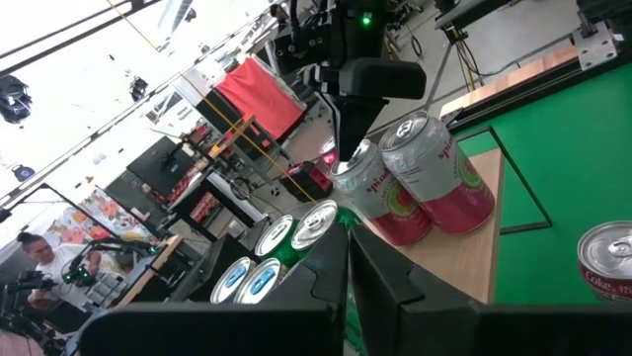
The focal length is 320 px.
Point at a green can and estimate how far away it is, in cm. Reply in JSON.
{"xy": [273, 246], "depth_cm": 31.2}
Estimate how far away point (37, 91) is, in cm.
351.3
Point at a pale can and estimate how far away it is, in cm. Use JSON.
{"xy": [427, 161], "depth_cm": 27.5}
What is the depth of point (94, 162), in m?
3.770
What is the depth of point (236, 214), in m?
3.498
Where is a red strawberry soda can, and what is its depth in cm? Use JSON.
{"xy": [365, 181], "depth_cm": 32.4}
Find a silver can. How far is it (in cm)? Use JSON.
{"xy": [240, 270], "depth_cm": 29.9}
